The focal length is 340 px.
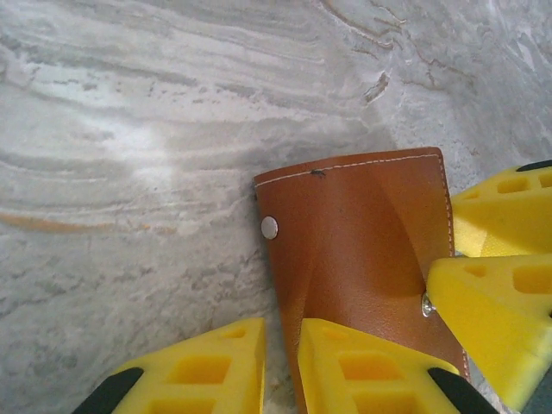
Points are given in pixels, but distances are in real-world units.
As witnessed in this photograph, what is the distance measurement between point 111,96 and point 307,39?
0.259 feet

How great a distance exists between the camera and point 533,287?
9.0 centimetres

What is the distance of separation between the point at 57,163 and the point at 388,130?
0.421 ft

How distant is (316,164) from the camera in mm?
95

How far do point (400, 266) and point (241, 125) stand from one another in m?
0.07

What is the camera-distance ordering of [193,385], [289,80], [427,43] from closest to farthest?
[193,385] < [289,80] < [427,43]

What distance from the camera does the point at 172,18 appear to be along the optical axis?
97 mm

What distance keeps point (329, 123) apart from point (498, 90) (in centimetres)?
18.5

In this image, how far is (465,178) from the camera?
191mm

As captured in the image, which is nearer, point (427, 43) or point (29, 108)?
point (29, 108)

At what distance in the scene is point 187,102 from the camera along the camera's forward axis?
0.315 feet

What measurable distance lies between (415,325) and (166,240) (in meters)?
0.08

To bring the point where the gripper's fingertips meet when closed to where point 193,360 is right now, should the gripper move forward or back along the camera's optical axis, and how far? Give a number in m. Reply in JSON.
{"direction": "back", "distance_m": 0.024}

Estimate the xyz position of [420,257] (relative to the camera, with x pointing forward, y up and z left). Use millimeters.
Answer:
(112, -17, -47)

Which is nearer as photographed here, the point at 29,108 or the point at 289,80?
the point at 29,108

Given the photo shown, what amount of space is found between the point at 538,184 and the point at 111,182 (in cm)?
13.8

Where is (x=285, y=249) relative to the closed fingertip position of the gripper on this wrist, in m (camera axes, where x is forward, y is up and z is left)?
(0.003, 0.023, 0.000)

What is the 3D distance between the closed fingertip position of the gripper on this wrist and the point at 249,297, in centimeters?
1.5

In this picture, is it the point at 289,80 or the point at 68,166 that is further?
the point at 289,80

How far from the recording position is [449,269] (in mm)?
100

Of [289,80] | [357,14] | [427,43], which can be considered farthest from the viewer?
[427,43]

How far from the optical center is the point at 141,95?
8.8cm

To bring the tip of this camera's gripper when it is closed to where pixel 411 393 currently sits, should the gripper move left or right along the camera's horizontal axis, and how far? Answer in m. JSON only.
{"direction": "right", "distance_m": 0.020}

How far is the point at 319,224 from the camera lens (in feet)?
0.31

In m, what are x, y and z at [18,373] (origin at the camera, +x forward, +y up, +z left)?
(0.066, -0.033, 0.052)

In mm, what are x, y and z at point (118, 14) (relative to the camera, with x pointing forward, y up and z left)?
(88, 51, 42)

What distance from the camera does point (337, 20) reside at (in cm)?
14.2
